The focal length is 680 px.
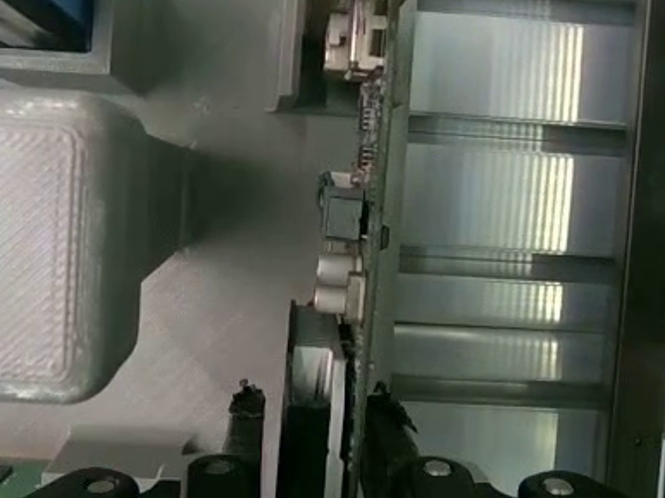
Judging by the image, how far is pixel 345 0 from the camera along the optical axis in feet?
0.402

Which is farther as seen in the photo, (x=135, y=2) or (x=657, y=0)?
(x=657, y=0)

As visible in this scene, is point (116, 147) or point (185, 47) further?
point (185, 47)

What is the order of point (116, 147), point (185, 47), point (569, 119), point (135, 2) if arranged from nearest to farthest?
point (116, 147) → point (135, 2) → point (185, 47) → point (569, 119)

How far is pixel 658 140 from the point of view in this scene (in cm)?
19.7

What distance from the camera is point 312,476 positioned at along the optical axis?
5.01 inches

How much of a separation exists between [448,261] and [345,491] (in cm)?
10.0

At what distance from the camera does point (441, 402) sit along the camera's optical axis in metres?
0.216

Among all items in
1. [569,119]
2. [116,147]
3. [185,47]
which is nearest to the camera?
[116,147]

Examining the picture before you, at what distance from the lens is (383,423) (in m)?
0.134

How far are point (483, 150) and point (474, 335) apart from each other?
5.7cm

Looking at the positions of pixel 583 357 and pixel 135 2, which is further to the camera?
pixel 583 357

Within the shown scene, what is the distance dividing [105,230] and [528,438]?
0.619 feet

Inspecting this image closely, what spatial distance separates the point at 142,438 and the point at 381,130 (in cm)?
12.9

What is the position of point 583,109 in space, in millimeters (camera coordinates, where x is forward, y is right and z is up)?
(211, 76, 43)

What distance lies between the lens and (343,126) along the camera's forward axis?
19.8 cm

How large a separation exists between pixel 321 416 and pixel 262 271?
0.080 m

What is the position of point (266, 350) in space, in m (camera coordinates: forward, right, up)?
(0.203, -0.020, -0.030)

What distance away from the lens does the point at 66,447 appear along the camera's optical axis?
19.5 centimetres

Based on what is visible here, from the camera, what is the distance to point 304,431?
0.416ft

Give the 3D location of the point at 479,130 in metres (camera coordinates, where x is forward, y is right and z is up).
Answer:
(0.208, 0.045, 0.036)

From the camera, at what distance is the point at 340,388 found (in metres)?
0.126

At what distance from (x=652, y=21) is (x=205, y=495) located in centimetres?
17.6
